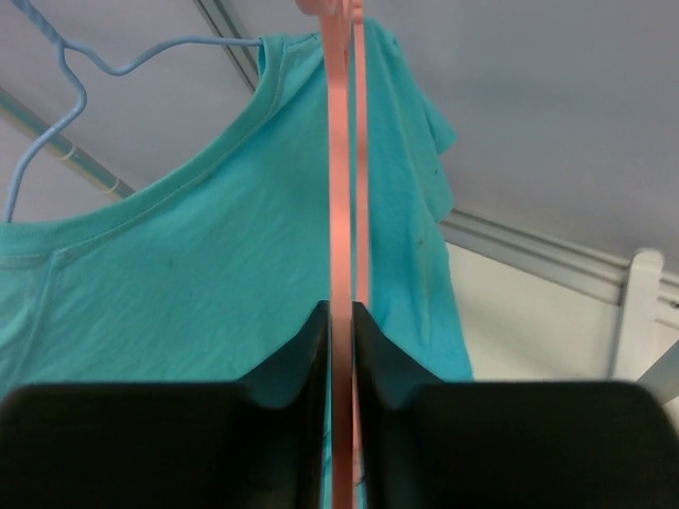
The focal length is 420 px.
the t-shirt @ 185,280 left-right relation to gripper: left
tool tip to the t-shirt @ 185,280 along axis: 7.1 cm
